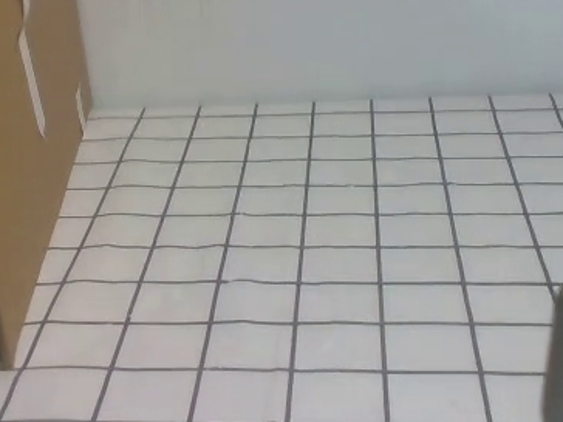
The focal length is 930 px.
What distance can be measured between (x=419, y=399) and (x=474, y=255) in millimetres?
136

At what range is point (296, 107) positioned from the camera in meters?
0.780

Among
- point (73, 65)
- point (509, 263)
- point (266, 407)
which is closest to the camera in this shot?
point (266, 407)

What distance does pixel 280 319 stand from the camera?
1.748 feet

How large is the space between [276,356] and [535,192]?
0.241 metres

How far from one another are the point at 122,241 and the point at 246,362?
154 mm

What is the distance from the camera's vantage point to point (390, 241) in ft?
1.959

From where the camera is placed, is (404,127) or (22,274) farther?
(404,127)

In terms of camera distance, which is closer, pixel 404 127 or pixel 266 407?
pixel 266 407

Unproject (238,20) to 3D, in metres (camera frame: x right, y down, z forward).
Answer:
(-0.034, -0.154, 0.747)

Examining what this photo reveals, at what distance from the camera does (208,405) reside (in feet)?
1.551

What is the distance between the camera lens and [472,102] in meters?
0.771

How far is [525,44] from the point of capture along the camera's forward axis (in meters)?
0.751

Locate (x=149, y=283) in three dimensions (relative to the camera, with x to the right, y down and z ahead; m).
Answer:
(-0.080, 0.044, 0.568)

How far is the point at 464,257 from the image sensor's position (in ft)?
1.893

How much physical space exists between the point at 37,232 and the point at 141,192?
106 mm

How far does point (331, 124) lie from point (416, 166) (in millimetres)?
97

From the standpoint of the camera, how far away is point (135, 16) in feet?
2.453

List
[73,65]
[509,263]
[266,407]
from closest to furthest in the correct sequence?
[266,407]
[509,263]
[73,65]

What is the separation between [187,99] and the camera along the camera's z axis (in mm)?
789

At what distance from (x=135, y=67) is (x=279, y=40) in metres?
0.123

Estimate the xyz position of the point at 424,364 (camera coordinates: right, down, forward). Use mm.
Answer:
(74, 80, 493)
